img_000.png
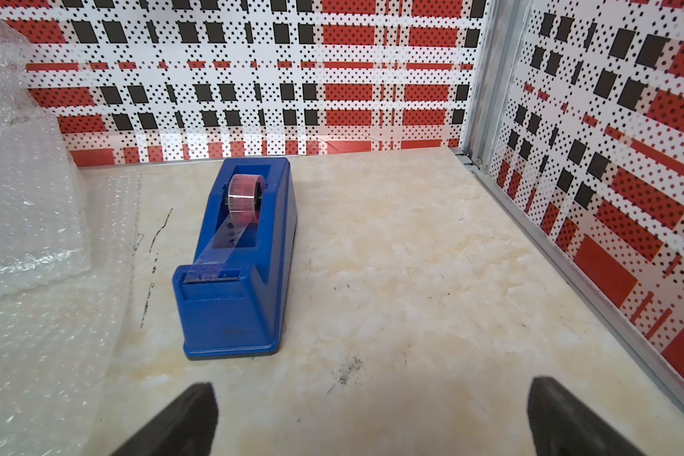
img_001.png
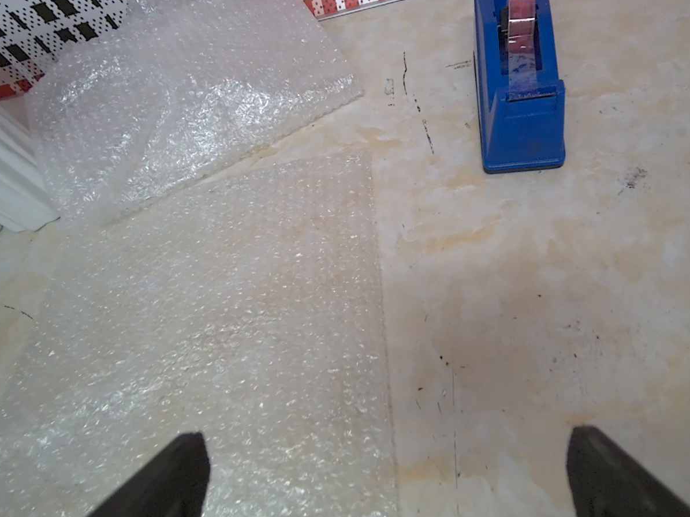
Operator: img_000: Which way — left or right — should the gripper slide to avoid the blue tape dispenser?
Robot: right
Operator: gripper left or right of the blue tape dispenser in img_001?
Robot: left
